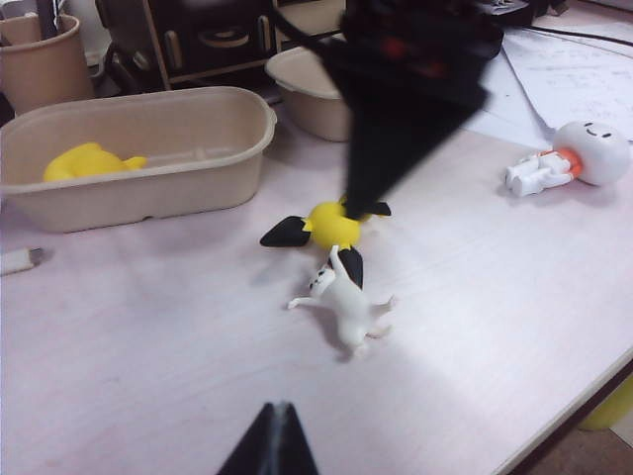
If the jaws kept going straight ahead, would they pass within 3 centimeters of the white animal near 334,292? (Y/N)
N

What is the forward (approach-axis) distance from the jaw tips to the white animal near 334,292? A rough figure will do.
13 centimeters

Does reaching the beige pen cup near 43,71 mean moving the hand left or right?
Left

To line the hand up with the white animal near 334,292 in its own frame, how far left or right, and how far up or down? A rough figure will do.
Right 1 centimeter; down 6 centimeters

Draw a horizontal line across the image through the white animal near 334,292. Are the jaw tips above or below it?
Below

